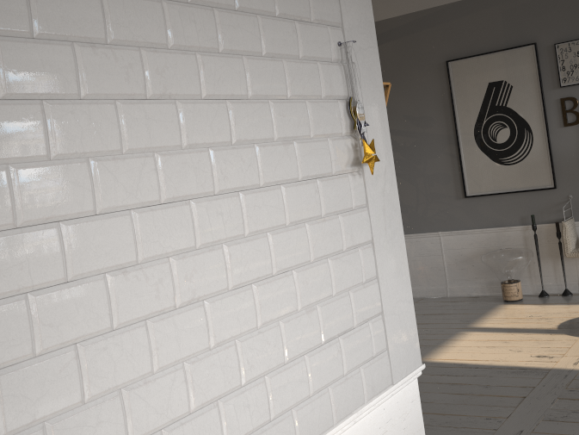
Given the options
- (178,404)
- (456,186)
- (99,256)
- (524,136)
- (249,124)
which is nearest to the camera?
(99,256)

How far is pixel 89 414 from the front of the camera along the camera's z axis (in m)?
1.53

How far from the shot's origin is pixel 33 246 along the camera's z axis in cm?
144

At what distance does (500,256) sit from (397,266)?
384 centimetres

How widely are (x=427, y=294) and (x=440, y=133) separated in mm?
1497

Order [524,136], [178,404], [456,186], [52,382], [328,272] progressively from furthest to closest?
1. [456,186]
2. [524,136]
3. [328,272]
4. [178,404]
5. [52,382]

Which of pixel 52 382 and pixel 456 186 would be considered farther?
pixel 456 186

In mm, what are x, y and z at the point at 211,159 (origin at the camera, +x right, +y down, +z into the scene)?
(-194, -144, 1891)

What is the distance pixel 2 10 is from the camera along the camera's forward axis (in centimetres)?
142

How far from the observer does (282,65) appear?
2.17 m

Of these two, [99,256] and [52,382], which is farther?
[99,256]

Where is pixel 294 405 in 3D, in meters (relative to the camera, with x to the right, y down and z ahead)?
(0.01, 0.51, 2.10)

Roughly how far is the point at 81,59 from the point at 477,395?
3.26 metres

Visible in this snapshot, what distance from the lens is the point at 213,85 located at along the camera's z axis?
6.27ft

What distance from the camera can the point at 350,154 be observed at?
96.6 inches

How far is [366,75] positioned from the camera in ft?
8.50

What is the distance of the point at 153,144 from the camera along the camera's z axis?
5.65 feet

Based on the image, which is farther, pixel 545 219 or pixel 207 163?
pixel 545 219

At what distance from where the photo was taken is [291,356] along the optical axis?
2098 millimetres

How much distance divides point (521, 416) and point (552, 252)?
9.73 feet

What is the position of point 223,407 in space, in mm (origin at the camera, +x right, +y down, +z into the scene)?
(-157, 452, 1853)

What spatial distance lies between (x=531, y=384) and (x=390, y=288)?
201cm

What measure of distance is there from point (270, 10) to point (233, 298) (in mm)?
828
